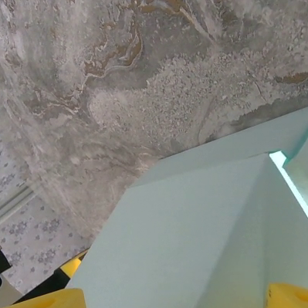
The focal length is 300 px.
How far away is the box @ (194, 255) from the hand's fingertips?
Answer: 1.7 cm
